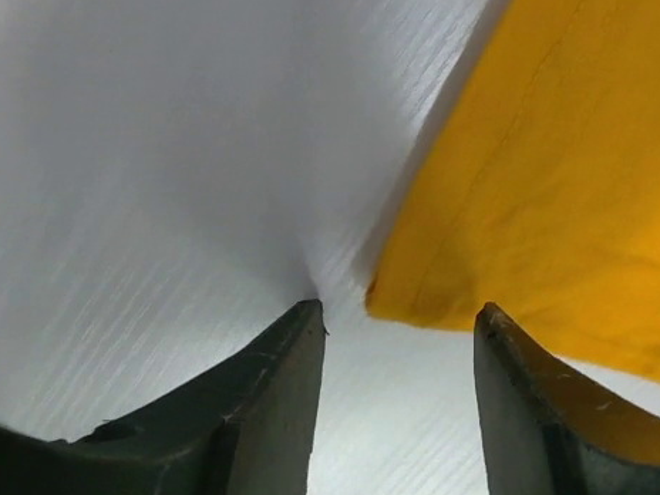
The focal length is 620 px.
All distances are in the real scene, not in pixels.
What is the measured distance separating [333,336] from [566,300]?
63 millimetres

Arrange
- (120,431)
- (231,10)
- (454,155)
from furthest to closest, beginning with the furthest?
(454,155)
(231,10)
(120,431)

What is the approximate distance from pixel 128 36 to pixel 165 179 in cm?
2.9

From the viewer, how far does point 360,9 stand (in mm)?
115

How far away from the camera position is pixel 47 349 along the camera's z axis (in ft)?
0.487

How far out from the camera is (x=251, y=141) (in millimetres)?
127

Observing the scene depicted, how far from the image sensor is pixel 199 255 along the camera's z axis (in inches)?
5.52

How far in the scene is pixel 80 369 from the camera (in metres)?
0.153

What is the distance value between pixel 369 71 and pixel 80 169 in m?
0.060

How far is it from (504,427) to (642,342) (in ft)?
0.334

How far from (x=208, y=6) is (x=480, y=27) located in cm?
5.2

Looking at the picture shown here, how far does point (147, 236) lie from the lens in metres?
0.136

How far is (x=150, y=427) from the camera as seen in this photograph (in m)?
0.077

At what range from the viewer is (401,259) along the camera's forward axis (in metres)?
0.147

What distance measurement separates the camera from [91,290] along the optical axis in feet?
0.465

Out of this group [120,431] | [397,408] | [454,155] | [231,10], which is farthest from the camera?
[397,408]

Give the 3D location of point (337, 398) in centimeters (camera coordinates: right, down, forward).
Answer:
(0.3, 4.1, 16.9)

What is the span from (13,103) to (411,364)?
11.0cm

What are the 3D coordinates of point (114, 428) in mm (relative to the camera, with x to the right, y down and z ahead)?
(-26, 22, 78)

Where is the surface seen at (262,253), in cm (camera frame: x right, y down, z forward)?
(-1.5, 0.1, 14.2)

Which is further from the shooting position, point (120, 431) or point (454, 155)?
point (454, 155)

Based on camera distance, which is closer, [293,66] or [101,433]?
[101,433]
